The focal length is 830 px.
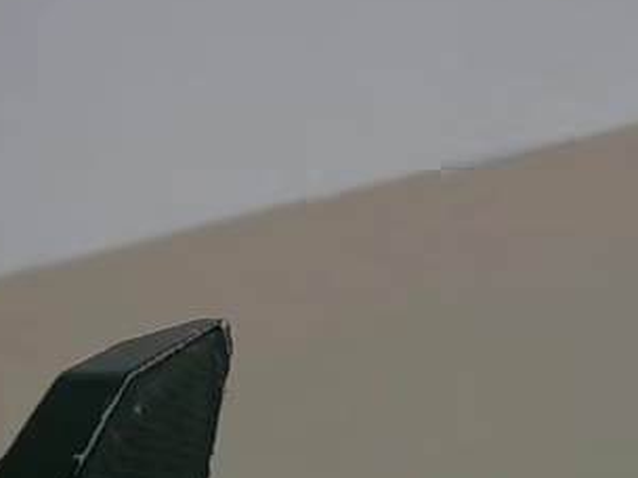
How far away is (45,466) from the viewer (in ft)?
0.223

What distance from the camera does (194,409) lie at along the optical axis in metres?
0.093

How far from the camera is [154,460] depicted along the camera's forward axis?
0.080 meters

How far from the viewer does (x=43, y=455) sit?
6.9 cm

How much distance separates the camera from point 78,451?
6.9cm
